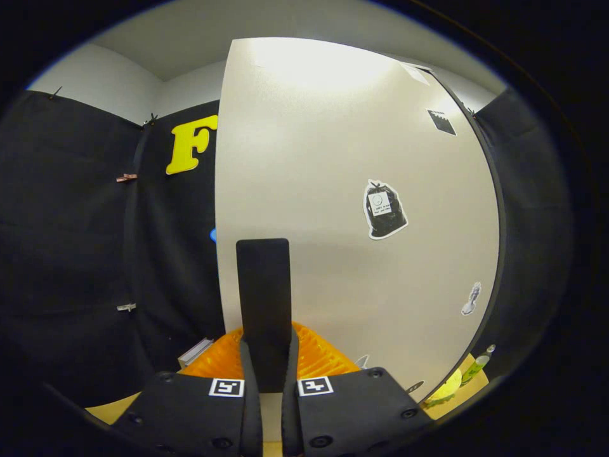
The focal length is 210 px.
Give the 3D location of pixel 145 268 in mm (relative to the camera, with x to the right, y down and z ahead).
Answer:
(-664, 190, 676)

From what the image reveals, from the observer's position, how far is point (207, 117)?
0.78m

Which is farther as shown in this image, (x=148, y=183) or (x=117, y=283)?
(x=148, y=183)

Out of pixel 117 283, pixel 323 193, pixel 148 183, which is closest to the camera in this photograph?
pixel 323 193

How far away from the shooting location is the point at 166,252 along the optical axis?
69.5 centimetres

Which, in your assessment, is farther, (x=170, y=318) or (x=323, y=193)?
(x=170, y=318)

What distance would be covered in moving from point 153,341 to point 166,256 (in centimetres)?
47.9

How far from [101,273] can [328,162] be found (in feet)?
3.04

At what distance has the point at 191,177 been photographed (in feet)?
2.44

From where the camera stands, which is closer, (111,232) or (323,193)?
(323,193)

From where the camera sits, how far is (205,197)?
73.2 centimetres

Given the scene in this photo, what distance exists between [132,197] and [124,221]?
5.37 inches

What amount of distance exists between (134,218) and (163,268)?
0.30 meters

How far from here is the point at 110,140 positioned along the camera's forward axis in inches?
22.68

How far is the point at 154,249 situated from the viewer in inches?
27.31

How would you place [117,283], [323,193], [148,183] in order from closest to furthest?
[323,193] → [117,283] → [148,183]

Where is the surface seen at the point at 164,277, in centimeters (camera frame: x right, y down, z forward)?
(-55.9, 22.5, 68.1)

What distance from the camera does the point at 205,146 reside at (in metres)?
0.76

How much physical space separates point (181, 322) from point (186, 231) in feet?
1.45

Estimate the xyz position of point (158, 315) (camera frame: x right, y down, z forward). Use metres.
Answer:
(-0.611, 0.428, 0.652)

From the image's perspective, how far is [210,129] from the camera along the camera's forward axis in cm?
76.9

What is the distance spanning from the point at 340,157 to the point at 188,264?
73.7 centimetres

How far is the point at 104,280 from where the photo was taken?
51.3cm
